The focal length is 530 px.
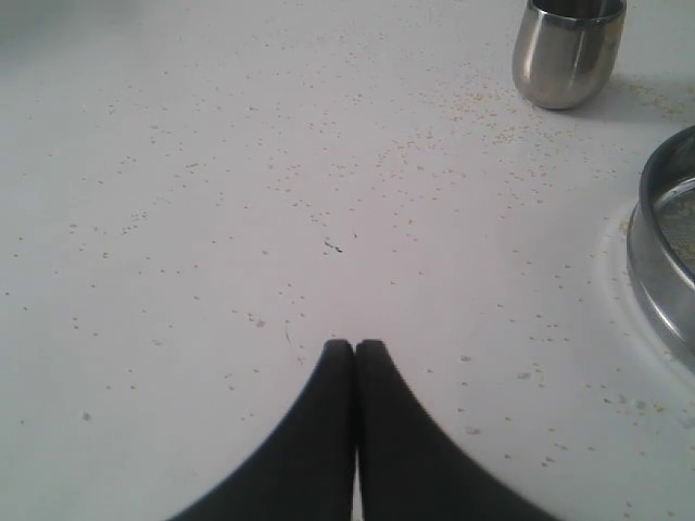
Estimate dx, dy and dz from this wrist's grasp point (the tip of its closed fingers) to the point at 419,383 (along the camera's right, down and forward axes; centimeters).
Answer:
(3.4, 4.1, 14.4)

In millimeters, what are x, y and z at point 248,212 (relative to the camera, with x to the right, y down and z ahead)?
(-66, -16, 360)

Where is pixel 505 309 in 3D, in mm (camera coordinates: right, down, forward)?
(87, 40, 293)

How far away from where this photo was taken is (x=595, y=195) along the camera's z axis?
356 millimetres

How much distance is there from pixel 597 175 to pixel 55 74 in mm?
489

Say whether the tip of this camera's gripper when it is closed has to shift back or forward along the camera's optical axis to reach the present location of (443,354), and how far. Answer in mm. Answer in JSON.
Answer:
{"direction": "forward", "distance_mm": 155}

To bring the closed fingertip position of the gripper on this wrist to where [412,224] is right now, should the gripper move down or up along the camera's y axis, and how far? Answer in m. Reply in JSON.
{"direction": "up", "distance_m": 0.040}

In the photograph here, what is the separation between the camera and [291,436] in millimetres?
78

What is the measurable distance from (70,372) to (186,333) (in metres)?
0.059

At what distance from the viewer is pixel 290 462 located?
0.234ft

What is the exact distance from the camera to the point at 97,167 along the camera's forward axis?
40.6cm

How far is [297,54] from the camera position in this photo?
52.0cm

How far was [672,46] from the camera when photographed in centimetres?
48.7

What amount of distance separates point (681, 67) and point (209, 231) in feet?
1.370

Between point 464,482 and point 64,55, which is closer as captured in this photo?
point 464,482

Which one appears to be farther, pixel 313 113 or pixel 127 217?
pixel 313 113

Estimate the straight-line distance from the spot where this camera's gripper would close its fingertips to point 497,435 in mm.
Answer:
153

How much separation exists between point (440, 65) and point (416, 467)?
18.37 inches

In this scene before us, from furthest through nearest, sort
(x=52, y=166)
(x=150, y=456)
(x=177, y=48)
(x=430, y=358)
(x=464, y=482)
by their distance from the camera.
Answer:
(x=177, y=48), (x=52, y=166), (x=430, y=358), (x=150, y=456), (x=464, y=482)

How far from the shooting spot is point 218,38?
553 millimetres

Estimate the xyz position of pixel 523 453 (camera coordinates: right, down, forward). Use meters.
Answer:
(0.078, 0.096, 0.238)

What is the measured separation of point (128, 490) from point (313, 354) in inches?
4.00

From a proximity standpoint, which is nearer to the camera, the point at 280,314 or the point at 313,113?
the point at 280,314

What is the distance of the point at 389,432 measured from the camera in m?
0.079

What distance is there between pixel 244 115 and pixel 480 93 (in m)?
0.199

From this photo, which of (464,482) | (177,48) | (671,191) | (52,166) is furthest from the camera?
(177,48)

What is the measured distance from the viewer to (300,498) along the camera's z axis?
0.204 ft
